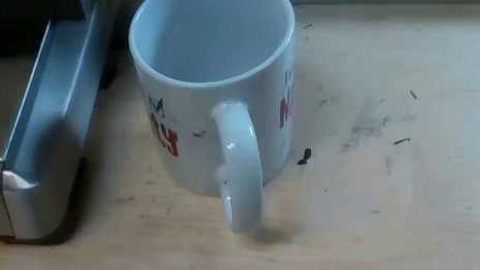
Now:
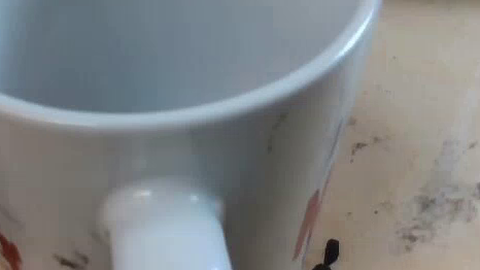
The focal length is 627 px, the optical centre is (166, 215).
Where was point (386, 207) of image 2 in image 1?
[335, 132]
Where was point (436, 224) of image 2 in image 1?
[360, 139]
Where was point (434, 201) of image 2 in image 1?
[359, 128]
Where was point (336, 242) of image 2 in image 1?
[309, 149]
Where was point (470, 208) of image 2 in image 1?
[378, 131]
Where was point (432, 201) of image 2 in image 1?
[358, 128]
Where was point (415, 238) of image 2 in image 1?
[349, 145]
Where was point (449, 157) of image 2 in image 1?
[370, 106]
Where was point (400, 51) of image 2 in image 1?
[348, 50]
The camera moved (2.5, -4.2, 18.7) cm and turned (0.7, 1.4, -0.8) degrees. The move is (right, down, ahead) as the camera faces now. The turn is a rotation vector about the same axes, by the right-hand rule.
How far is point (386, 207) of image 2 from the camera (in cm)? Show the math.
Same point in image 1: (335, 132)
Lens distortion: small
With the camera's turn undone = (335, 132) rotated by (-0.7, -1.4, 0.8) degrees = (320, 143)
Shift in x = 320 - 386 = -66 px
Pixels from centre = 320 - 166 = 154 px
Depth = (focal length × move right - pixels from centre × move ahead) / shift = (627 × 2.5 - 154 × 18.7) / (-66) = (1567.5 - 2879.8) / (-66) = -1312.3 / (-66) = 19.9 cm
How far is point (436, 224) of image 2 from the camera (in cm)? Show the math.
Same point in image 1: (360, 139)
Lens distortion: small
With the camera's turn undone = (360, 139) rotated by (-0.7, -1.4, 0.8) degrees = (344, 150)
Shift in x = 344 - 436 = -92 px
Pixels from centre = 344 - 166 = 178 px
Depth = (focal length × move right - pixels from centre × move ahead) / shift = (627 × 2.5 - 178 × 18.7) / (-92) = (1567.5 - 3328.6) / (-92) = -1761.1 / (-92) = 19.1 cm
